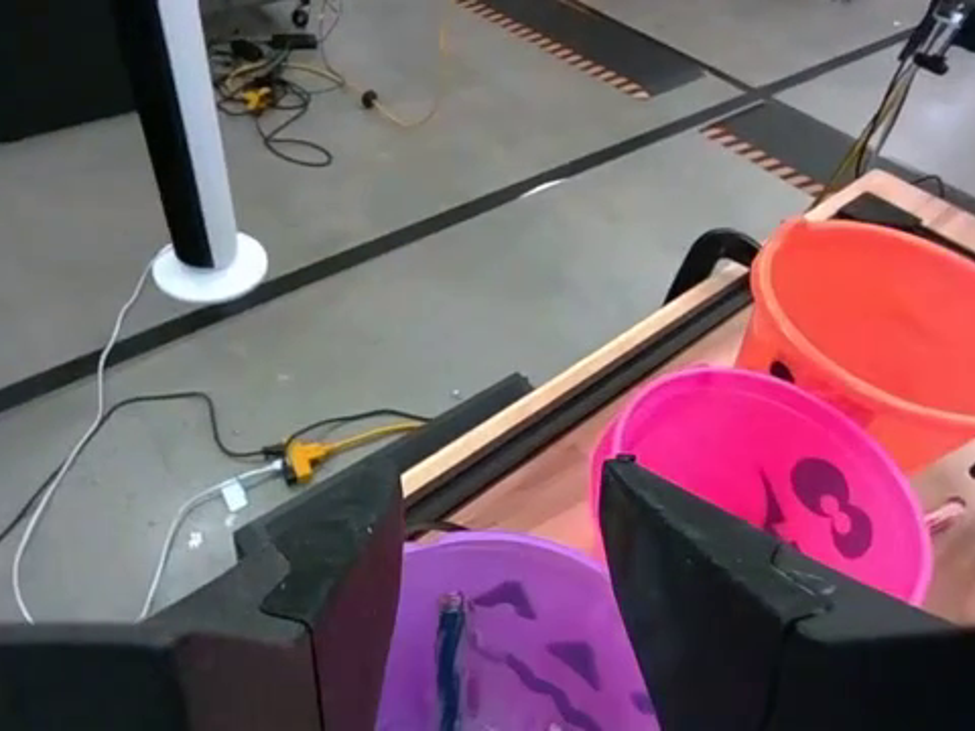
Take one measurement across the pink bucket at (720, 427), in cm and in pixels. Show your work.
Real span ≈ 14.7 cm
Edges: (609, 426), (921, 511)
Apparent span = sqrt((921 - 609)^2 + (511 - 426)^2) = 323 px
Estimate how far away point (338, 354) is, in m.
1.598
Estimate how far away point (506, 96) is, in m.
2.556
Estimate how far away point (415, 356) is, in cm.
161.2
